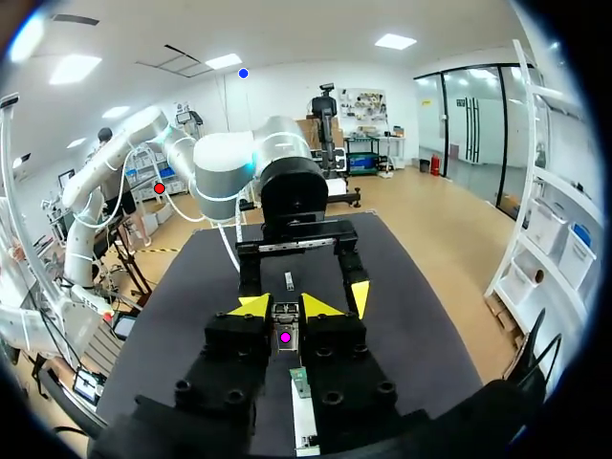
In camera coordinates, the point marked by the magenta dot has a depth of 0.10 m.
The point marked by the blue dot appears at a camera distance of 3.14 m.
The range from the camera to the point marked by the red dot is 3.72 m.
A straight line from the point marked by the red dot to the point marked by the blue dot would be 3.03 m long.
